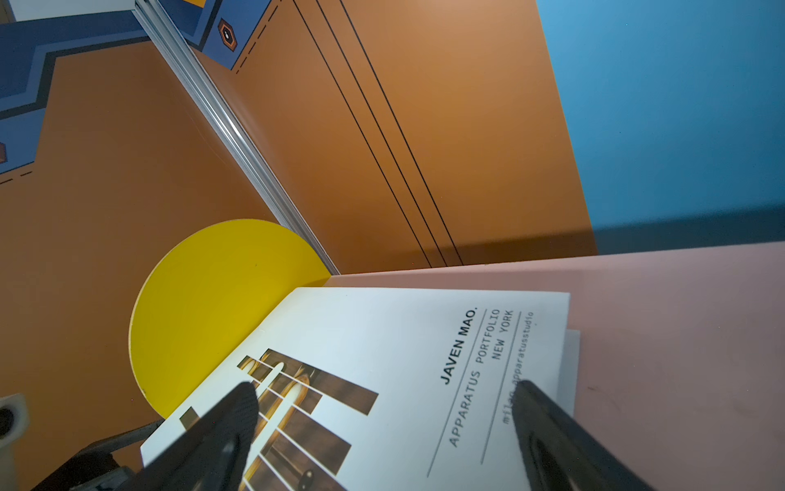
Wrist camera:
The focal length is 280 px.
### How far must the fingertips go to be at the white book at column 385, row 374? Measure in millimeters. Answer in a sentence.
From the fingertips, the distance to the white book at column 385, row 374 comes to 72 mm.

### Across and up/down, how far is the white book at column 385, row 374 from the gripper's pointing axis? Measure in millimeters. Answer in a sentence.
In the gripper's own frame, pointing the fingers straight at the white book at column 385, row 374 calls for a shift of 3 mm right and 52 mm down.

